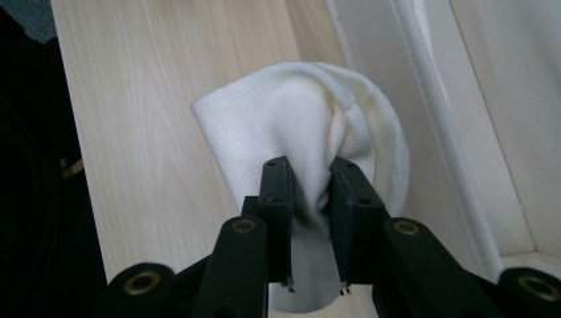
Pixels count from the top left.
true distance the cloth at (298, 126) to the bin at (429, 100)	89mm
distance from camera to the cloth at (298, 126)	95mm
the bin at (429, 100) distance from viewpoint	147mm
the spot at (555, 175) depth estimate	195mm
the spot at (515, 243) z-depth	228mm
